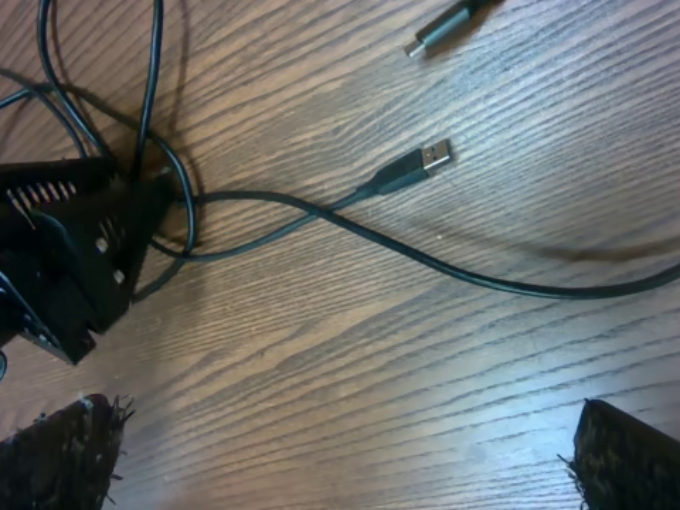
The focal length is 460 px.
gripper cam: up or down to line up with the silver plug seen at [432, 156]?
[a] down
[b] up
-> b
Along the approach direction, how far must the gripper still advance to reach the silver plug seen at [432, 156]?
[a] 5.7 inches
[b] 18.8 inches
[c] 34.4 inches
[d] 10.3 inches
-> a
My fingers vs the silver plug seen at [432, 156]: how far apart, left to right?
[a] 1.4 inches left
[b] 1.4 inches right
-> b
